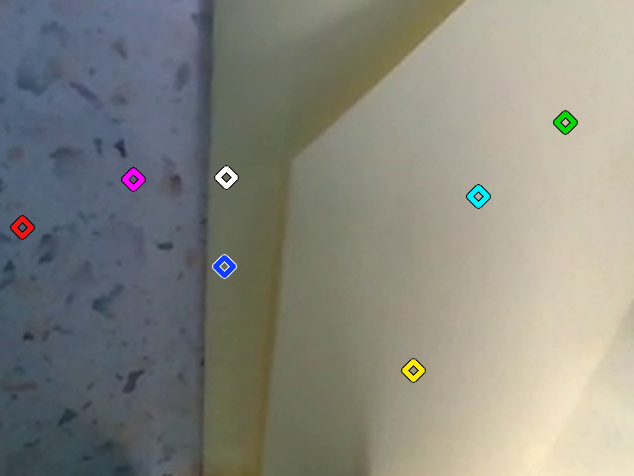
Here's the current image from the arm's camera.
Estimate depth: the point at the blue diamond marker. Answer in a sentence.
Seen from the camera, the point at the blue diamond marker lies at a depth of 86 millimetres.
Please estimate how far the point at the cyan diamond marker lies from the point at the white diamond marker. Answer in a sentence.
Measured point to point, the point at the cyan diamond marker and the point at the white diamond marker are 30 millimetres apart.
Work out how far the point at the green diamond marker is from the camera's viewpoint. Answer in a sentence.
The camera sees the point at the green diamond marker at a depth of 98 millimetres.
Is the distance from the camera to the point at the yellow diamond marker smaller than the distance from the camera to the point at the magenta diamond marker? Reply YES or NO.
NO
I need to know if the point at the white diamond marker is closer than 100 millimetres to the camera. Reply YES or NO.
YES
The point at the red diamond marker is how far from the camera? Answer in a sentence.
In this image, the depth of the point at the red diamond marker is roughly 74 millimetres.
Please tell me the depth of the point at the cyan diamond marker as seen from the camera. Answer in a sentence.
The distance between the lens and the point at the cyan diamond marker is 96 millimetres.
